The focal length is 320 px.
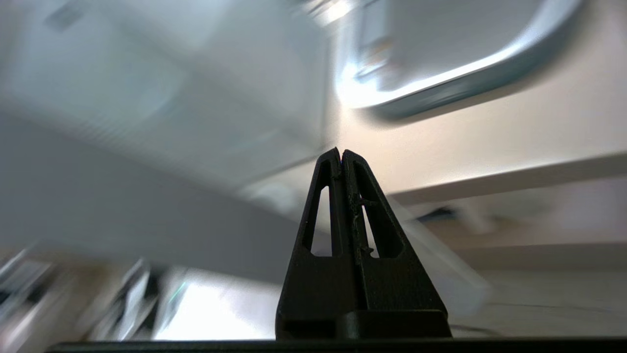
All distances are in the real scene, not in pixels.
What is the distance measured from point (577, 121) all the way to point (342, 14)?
0.526 metres

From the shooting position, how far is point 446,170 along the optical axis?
448 mm

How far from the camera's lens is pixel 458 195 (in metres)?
0.461

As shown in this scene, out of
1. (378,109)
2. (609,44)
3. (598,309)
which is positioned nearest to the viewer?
(609,44)

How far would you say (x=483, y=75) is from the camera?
431 mm

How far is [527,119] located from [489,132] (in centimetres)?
4.6

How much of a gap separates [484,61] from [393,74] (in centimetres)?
17.8

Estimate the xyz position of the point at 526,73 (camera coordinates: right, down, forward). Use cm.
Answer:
(28.1, -13.7, 41.7)

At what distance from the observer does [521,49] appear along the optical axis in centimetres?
41.3

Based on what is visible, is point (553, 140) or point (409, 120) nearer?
point (553, 140)

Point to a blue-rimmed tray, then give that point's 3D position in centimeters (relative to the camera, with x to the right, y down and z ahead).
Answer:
(465,73), at (20.4, -14.0, 42.6)

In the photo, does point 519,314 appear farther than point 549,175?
Yes

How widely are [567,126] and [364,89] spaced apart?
0.318m

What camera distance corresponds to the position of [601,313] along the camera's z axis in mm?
941

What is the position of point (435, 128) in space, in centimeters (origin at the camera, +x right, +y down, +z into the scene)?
(18.5, -7.5, 48.2)

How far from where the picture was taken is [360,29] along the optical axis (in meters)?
0.674

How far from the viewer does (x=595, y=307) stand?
953 mm

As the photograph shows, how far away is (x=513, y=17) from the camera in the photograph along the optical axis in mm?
448
